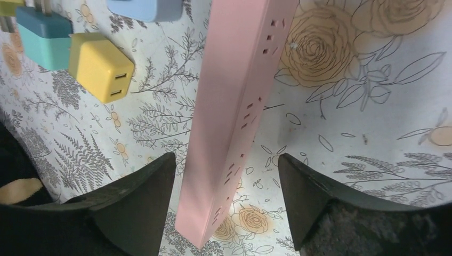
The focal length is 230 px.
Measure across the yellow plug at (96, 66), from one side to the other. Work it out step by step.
True span: about 4.4 cm
Opposite edges: (80, 84), (115, 47)
Apparent span = sqrt((115 - 80)^2 + (84 - 47)^2) = 51 px
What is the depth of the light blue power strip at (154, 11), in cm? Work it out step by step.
True span: about 4.6 cm
Opposite edges: (110, 11), (182, 11)
Apparent span = 182 - 110 = 72 px
Distance = focal length * true span / apparent span = 230 * 4.6 / 72 = 14.7 cm
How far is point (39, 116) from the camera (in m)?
0.31
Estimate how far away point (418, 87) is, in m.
0.11
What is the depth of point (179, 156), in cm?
20.8
